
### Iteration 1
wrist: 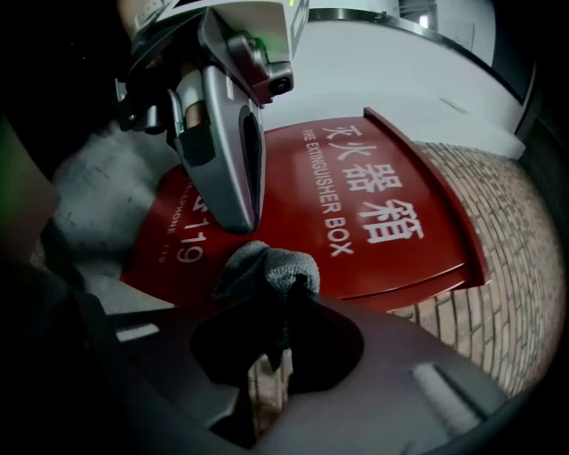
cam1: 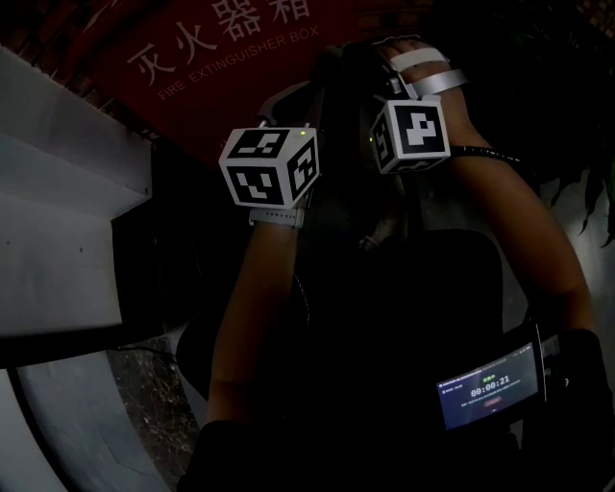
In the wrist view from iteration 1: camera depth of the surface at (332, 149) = 17.5 centimetres
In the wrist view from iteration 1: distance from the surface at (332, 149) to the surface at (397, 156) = 9.2 centimetres

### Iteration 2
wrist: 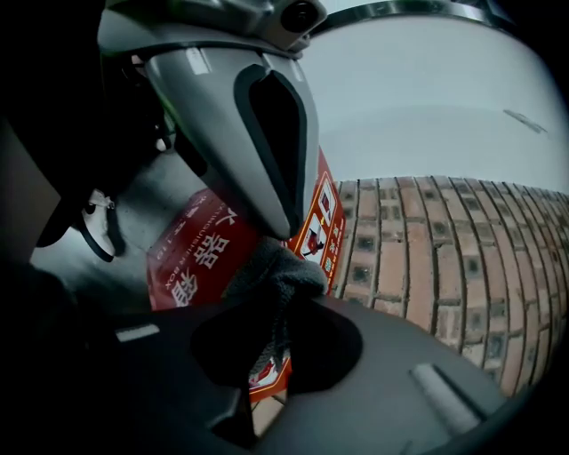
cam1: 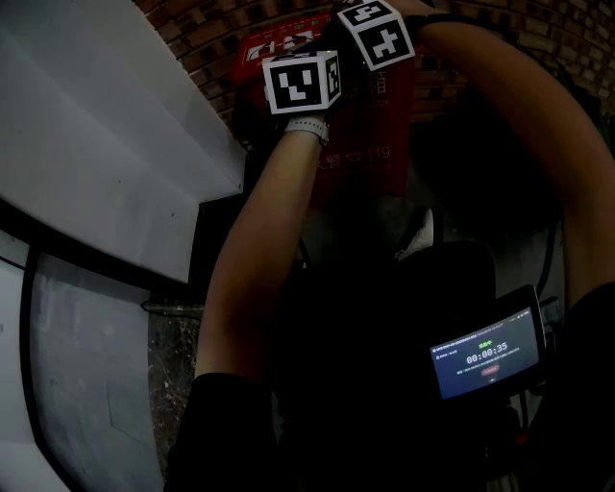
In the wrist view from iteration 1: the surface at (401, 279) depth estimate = 8.4 centimetres

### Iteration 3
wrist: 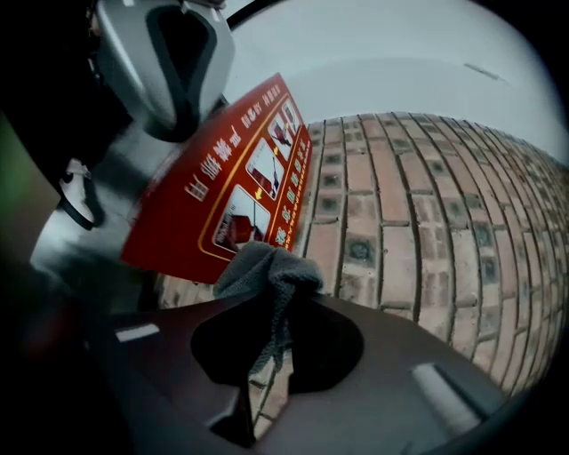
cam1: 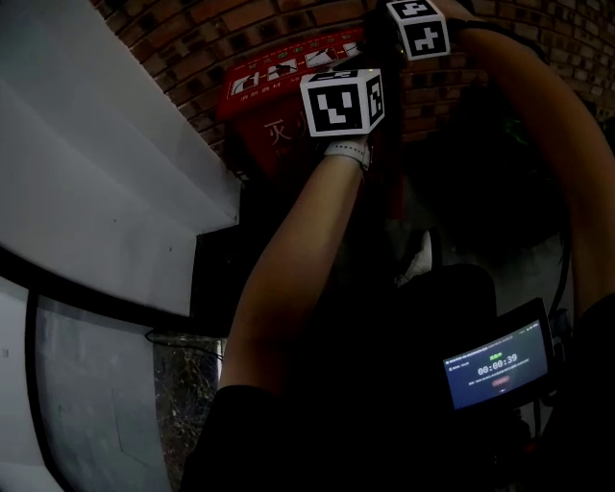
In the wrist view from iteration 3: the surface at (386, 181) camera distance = 21.6 centimetres
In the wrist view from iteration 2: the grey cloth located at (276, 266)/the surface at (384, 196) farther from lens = the surface at (384, 196)
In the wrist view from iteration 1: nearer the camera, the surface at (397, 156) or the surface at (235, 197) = the surface at (235, 197)
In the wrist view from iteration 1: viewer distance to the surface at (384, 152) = 14.8 centimetres
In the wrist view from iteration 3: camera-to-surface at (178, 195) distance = 7.6 centimetres
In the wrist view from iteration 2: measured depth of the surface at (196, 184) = 55.0 centimetres
